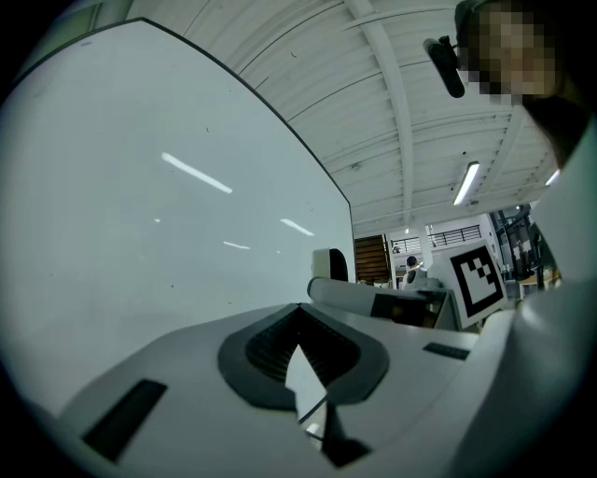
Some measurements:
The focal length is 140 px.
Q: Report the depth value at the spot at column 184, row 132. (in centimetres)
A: approx. 13.2 centimetres
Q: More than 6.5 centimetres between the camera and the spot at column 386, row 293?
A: yes
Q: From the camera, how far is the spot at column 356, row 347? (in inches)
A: approx. 2.1 inches
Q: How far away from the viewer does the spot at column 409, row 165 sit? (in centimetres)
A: approx. 174.3 centimetres
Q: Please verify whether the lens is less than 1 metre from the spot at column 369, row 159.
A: no
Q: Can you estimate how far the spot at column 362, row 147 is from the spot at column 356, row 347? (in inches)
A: approx. 90.3 inches
